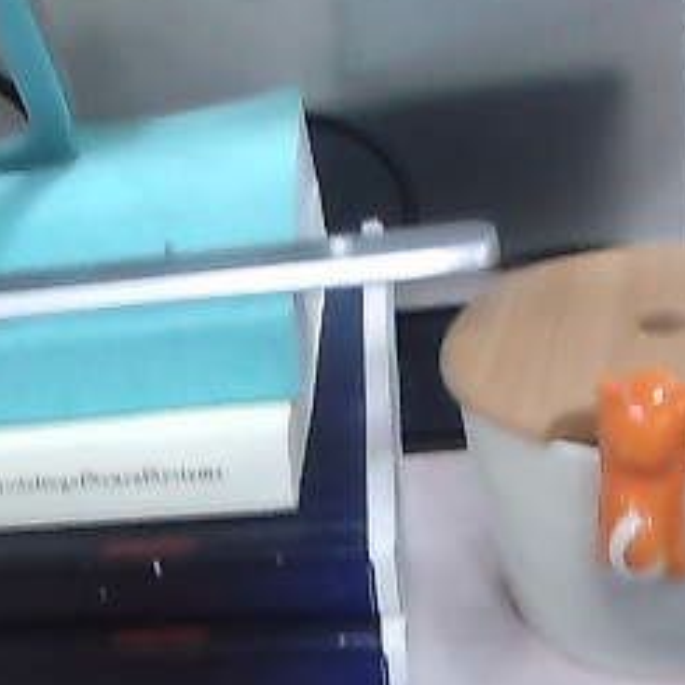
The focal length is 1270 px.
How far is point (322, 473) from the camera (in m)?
0.340
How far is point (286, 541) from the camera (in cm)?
31.8
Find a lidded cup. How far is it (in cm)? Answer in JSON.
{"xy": [666, 473], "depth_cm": 26.4}
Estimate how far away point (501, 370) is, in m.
0.310
